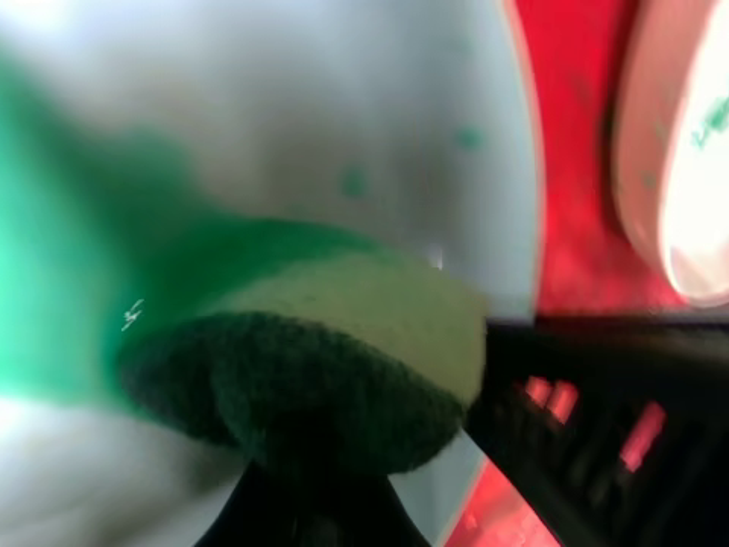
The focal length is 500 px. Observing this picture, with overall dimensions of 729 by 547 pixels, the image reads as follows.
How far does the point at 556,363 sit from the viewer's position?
0.098 meters

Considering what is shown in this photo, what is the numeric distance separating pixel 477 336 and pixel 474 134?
43mm

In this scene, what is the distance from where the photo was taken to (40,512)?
7.5cm

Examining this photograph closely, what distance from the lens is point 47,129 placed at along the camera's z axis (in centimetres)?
5.7

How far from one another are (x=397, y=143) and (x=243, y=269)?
0.127 feet

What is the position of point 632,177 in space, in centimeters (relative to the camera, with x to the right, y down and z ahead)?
(7.6, -2.8, 14.8)

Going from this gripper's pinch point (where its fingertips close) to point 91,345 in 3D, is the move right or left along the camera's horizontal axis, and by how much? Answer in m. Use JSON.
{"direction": "left", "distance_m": 0.030}

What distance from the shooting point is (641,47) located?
13.5 cm

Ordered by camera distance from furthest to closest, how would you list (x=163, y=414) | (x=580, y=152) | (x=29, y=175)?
(x=580, y=152)
(x=163, y=414)
(x=29, y=175)

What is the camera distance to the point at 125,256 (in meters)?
0.068

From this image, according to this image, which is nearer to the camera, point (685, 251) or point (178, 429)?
point (178, 429)

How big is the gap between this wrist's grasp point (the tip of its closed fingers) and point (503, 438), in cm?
4.1

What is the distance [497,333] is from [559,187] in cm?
5.6

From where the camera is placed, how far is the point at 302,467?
0.075 m

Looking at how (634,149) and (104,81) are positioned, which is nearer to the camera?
(104,81)

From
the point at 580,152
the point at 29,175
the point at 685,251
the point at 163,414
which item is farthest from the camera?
the point at 685,251

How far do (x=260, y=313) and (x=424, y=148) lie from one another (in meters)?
0.049

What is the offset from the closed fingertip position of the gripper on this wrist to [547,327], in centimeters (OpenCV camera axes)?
(4.7, -2.3, 0.8)

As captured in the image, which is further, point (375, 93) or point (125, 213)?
point (375, 93)

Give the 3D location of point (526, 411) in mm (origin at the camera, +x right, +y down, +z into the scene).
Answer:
(34, 30, 109)

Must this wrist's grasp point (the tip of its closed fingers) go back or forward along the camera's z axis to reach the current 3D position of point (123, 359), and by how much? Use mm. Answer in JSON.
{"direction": "back", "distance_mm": 22}

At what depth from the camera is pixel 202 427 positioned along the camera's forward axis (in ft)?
0.268

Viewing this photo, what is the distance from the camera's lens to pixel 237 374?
0.247 feet

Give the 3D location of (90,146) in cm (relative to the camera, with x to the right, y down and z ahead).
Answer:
(-3.5, -1.6, 6.1)

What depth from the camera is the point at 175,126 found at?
6.7cm

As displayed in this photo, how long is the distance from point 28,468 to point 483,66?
0.109m

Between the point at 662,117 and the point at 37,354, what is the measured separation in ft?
0.494
